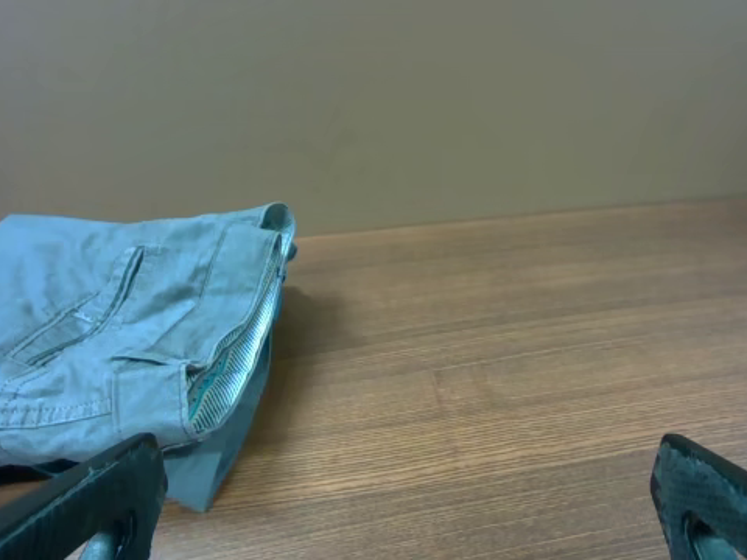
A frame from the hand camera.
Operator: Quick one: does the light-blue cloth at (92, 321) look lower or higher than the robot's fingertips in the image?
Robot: In the image, the light-blue cloth at (92, 321) appears higher than the robot's fingertips.
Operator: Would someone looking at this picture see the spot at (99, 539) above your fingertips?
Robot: No.
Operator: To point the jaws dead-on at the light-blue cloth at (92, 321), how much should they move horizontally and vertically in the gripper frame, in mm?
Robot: To line the gripper up with the light-blue cloth at (92, 321) in its own frame, it should move 217 millimetres to the left and 101 millimetres down.
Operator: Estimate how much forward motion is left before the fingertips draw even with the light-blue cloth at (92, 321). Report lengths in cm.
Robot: About 22.1 centimetres along the axis.
